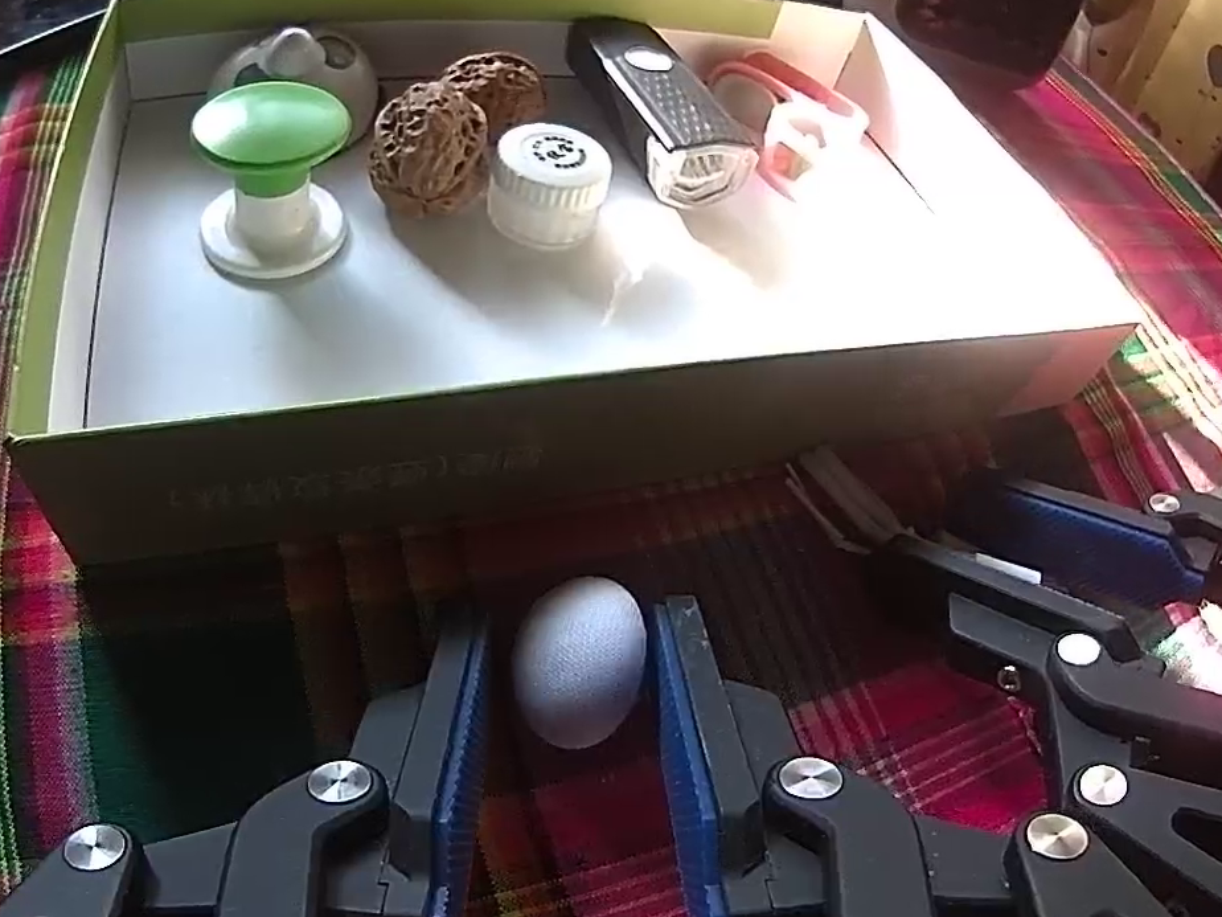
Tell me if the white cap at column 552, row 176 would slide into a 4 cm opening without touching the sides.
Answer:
Yep.
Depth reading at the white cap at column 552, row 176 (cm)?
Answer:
17 cm.
